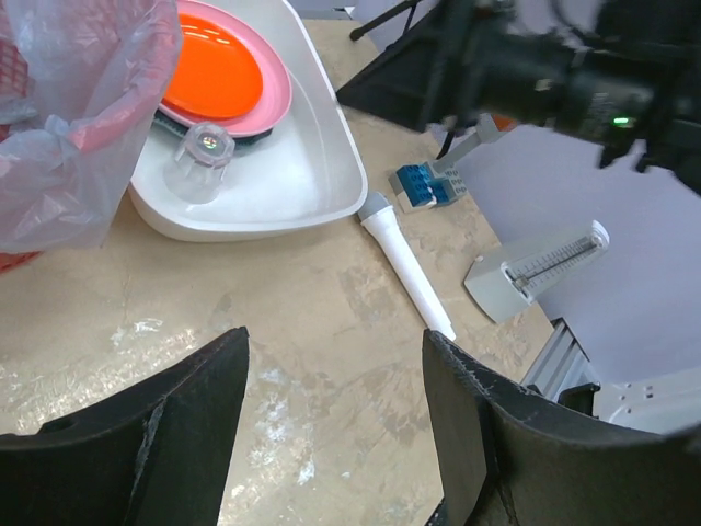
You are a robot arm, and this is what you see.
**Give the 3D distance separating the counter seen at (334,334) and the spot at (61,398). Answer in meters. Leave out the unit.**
0.274

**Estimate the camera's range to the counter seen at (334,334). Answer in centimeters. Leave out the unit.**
51.2

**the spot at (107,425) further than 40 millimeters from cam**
yes

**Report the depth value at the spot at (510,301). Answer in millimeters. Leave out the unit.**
662

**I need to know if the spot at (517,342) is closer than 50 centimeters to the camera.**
no

